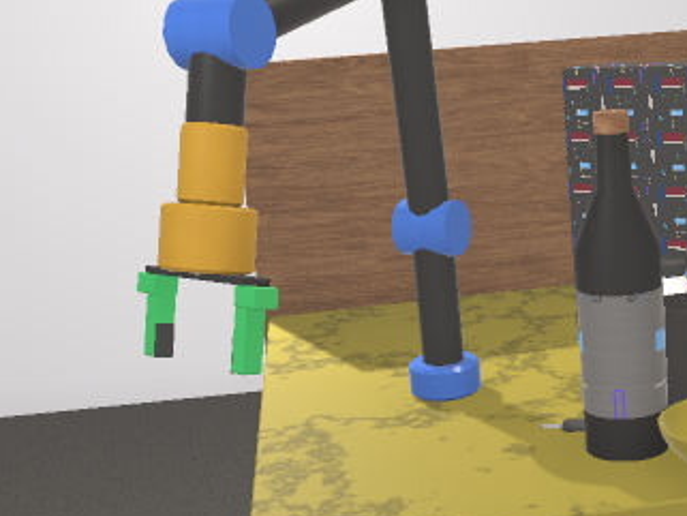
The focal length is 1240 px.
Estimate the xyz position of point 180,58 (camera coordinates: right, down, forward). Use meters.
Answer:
(-0.120, -0.149, 0.975)

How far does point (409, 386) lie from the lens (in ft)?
4.39

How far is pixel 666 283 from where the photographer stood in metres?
1.24

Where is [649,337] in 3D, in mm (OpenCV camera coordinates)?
(260, 67, 1034)

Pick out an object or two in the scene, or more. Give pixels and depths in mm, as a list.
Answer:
- bottle [619, 307]: 1025 mm

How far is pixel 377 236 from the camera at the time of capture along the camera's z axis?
5.540 feet

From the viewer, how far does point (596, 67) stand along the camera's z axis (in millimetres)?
1348

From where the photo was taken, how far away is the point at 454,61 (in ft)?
5.40

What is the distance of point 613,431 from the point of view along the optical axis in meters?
1.05

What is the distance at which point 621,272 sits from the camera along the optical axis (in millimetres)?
1019

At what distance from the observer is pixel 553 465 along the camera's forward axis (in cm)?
106.6
